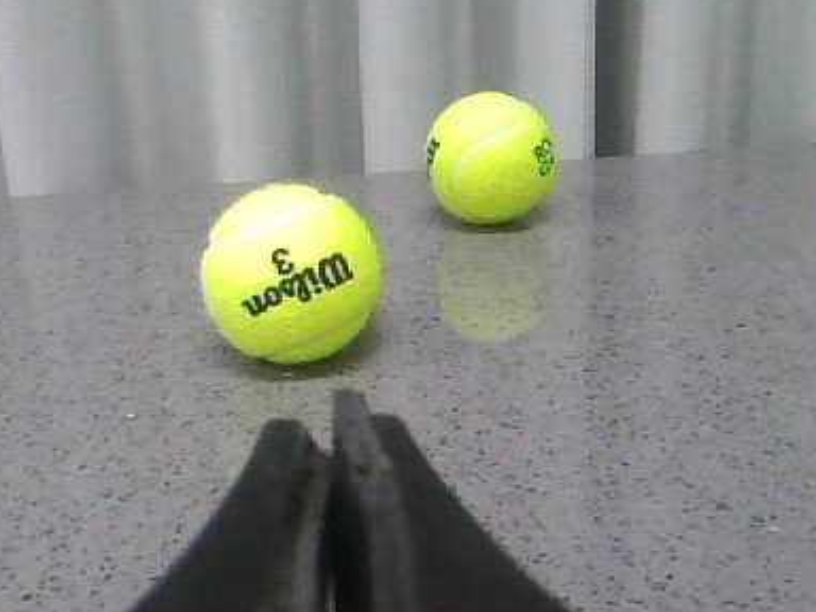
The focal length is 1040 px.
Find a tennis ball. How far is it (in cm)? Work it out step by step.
Position in the image: (290, 258)
Edge pixels: (206, 244), (372, 303)
Apparent size = √((372 - 206)² + (303 - 244)²) = 176 px
Physical size ≈ 6.5 cm
Distance from the camera = focal length · physical size / apparent size = 1040 · 6.5 / 176 = 38.4 cm
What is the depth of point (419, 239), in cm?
53.2
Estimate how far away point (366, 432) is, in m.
0.112
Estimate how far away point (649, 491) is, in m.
0.298
